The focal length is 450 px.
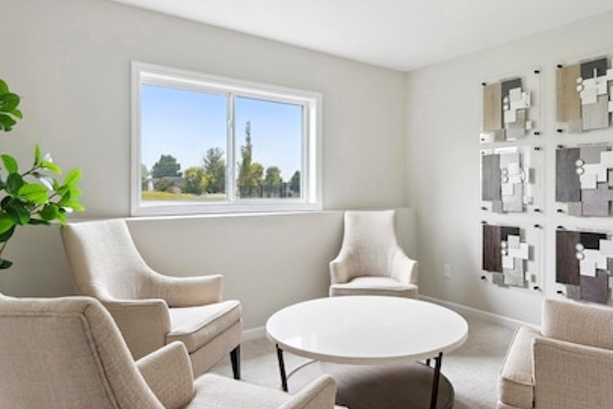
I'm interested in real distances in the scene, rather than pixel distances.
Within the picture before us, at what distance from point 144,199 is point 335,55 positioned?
2076 mm

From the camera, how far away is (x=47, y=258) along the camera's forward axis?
278 cm

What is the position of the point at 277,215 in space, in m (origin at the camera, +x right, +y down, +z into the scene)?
(-0.22, 0.08, 3.60)

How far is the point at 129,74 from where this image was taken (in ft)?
10.3

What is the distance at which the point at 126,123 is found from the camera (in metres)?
3.13

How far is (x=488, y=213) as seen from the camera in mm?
3741

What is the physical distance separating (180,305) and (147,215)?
0.76 meters

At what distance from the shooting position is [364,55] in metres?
3.99

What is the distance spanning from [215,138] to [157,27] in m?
0.88

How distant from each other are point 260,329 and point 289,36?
7.65 feet

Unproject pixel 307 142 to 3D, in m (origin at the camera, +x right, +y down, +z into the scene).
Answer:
(0.02, -0.56, 4.04)

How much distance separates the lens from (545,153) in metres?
3.29

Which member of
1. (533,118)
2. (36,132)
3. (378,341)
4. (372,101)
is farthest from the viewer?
(372,101)

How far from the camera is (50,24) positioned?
2.85 m

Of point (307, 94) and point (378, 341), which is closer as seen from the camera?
point (378, 341)

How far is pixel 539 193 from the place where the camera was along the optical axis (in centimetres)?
335

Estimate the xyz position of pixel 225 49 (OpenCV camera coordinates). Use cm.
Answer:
(-61, -121, 349)

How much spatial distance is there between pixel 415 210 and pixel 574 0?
229 cm

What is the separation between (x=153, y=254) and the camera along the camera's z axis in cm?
309

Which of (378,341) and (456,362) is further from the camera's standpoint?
(456,362)

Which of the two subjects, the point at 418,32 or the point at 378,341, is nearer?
the point at 378,341

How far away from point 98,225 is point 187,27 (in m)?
1.56

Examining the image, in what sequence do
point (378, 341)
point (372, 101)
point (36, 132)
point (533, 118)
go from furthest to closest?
point (372, 101) → point (533, 118) → point (36, 132) → point (378, 341)
